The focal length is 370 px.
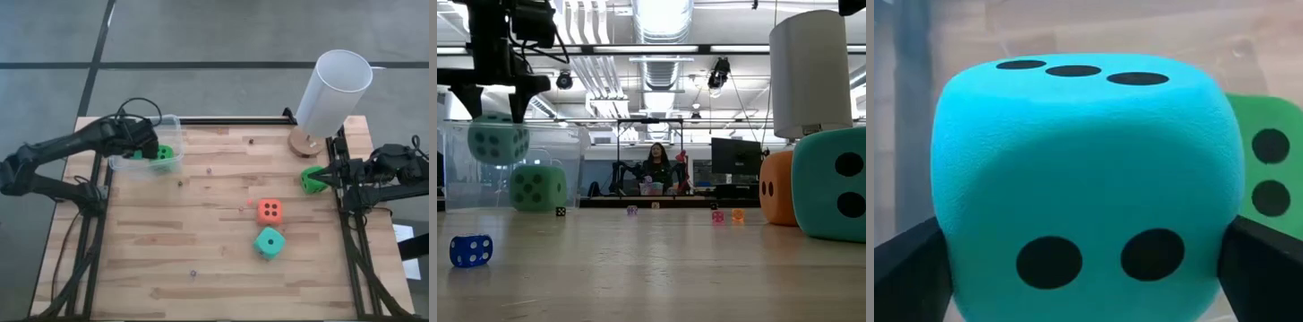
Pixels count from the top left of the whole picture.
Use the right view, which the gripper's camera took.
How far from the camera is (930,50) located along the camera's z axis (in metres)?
0.279

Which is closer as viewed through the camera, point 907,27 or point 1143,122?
point 1143,122

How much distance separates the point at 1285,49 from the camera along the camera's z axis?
0.273 metres

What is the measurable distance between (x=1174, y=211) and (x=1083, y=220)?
2.1 cm

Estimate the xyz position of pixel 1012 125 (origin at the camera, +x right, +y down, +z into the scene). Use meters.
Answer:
(-0.016, -0.007, 0.076)

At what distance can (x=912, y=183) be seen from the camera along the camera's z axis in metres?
0.269

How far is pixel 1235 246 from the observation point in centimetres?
9.4

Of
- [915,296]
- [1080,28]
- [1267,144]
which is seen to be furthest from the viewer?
[1080,28]

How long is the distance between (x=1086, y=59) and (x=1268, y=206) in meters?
0.118

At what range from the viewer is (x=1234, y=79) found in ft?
0.893

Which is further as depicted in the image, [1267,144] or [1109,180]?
[1267,144]

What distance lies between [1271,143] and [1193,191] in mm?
117

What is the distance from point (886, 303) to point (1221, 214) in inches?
2.95

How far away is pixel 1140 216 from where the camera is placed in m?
0.086

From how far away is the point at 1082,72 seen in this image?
101 millimetres

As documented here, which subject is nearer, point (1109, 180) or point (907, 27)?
point (1109, 180)

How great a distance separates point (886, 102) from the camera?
0.275m

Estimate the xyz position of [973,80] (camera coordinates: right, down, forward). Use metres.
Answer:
(-0.030, -0.021, 0.093)

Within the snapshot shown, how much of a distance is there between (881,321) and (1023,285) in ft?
0.109

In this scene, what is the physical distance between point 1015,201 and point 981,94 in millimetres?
26

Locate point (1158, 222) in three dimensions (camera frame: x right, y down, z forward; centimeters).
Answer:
(1.6, 1.4, 8.7)

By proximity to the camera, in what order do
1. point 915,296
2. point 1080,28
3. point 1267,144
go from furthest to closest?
point 1080,28, point 1267,144, point 915,296

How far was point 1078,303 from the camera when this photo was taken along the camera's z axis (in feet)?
0.298
